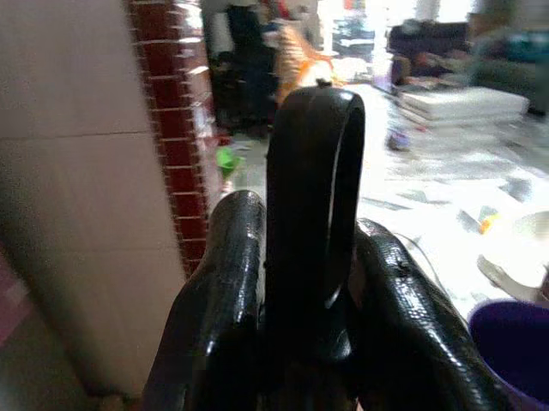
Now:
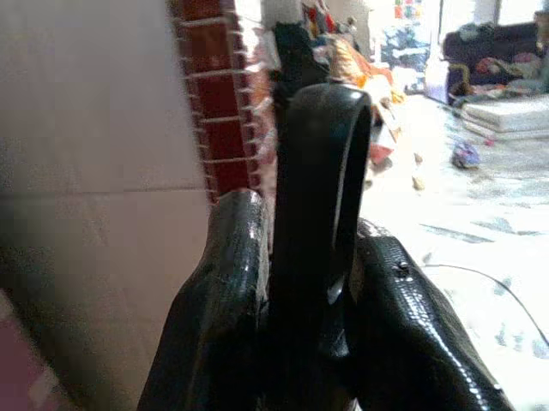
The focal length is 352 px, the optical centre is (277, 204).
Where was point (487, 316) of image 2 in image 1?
hidden
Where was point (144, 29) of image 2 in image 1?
[103, 4]
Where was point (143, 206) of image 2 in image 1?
[101, 147]
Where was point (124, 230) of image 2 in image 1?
[85, 168]
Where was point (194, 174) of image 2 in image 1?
[143, 120]
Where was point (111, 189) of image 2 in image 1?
[74, 132]
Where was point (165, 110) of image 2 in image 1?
[120, 68]
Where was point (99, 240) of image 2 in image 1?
[62, 176]
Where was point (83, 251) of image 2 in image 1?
[48, 187]
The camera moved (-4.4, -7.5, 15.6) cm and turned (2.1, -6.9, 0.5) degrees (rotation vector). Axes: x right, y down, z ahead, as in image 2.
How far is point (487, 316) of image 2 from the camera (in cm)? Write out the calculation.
In image 1: hidden, so can't triangulate
Estimated depth ≈ 111.8 cm
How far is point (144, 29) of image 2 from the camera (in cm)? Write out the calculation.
In image 1: (103, 4)
Lens distortion: small
Without the rotation = (103, 4) rotated by (-2.1, 6.9, -0.5) degrees = (154, 31)
Shift in x = 154 - 144 = 10 px
Pixels from centre = 154 - 277 = -123 px
Depth = (focal length × move right - pixels from centre × move ahead) / shift = (352 × (-4.4) - (-123) × 15.6) / 10 = (-1548.8 - (-1918.8)) / 10 = 370 / 10 = 37.0 cm
